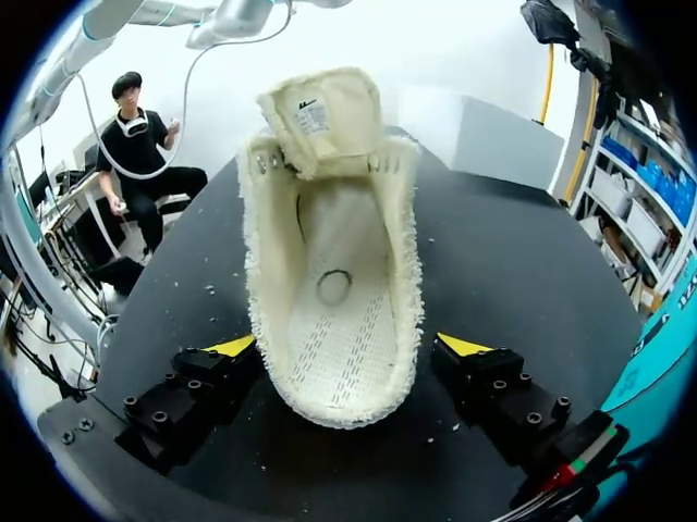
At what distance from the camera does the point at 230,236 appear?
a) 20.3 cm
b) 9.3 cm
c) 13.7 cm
a
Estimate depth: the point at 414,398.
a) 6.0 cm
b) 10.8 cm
b
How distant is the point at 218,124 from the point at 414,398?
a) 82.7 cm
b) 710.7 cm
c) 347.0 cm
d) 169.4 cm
d
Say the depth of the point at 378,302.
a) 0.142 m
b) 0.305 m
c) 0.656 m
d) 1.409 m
a
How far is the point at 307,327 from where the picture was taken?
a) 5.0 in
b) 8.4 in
a
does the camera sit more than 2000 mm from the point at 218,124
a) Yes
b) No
b
